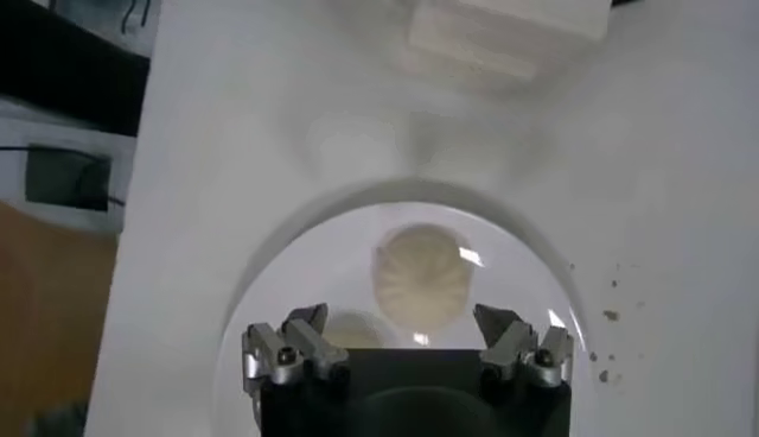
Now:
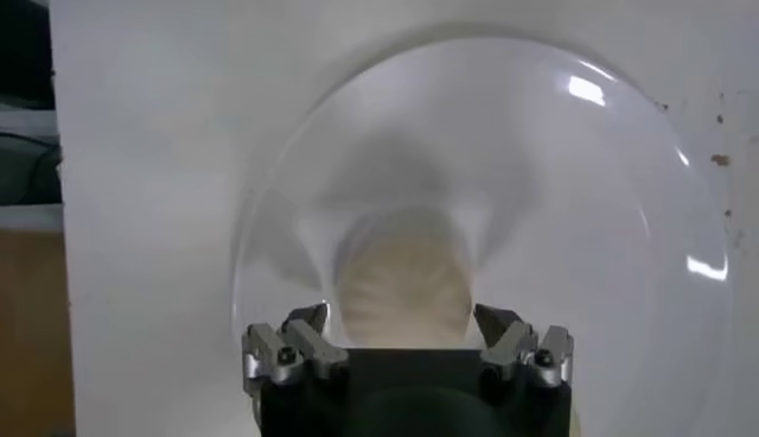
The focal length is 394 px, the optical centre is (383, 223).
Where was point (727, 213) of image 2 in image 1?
[610, 357]
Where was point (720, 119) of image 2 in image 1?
[614, 283]
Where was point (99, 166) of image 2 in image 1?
[141, 241]
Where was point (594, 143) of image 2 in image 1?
[507, 287]
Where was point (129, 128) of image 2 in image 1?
[169, 218]
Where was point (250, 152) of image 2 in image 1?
[249, 249]
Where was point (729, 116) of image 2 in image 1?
[621, 282]
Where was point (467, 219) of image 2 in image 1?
[399, 327]
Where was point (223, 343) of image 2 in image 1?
[199, 385]
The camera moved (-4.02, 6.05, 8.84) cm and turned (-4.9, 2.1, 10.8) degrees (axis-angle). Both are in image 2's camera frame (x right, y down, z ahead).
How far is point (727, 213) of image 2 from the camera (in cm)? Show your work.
In image 1: (610, 357)
Lens distortion: small
With the camera's turn undone = (610, 357) rotated by (4.9, -2.1, -10.8) degrees = (604, 277)
Shift in x = 604 - 727 = -123 px
Pixels from centre = 604 - 383 = 221 px
Depth = (focal length * move right - pixels from centre * move ahead) / shift = (394 * (-4.02) - 221 * 8.84) / (-123) = (-1583.88 - 1953.64) / (-123) = -3537.52 / (-123) = 28.8 cm
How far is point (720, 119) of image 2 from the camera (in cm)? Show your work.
In image 1: (614, 283)
Lens distortion: small
With the camera's turn undone = (614, 283) rotated by (4.9, -2.1, -10.8) degrees = (598, 206)
Shift in x = 598 - 720 = -122 px
Pixels from centre = 598 - 383 = 215 px
Depth = (focal length * move right - pixels from centre * move ahead) / shift = (394 * (-4.02) - 215 * 8.84) / (-122) = (-1583.88 - 1900.6) / (-122) = -3484.48 / (-122) = 28.6 cm
